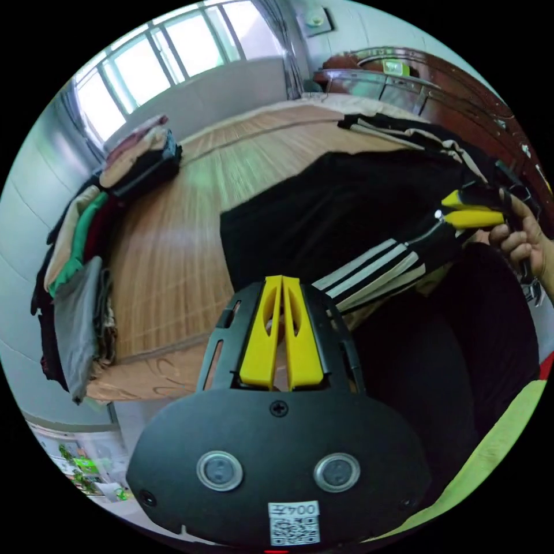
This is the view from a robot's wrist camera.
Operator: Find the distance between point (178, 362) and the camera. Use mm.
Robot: 222 mm
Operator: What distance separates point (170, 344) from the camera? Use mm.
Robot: 224 mm
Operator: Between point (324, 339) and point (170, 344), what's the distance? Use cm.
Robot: 26.5 cm
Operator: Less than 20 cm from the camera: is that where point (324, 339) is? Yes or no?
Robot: yes
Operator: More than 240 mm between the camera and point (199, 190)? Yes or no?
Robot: yes
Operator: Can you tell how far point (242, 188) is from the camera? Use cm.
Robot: 36.5 cm
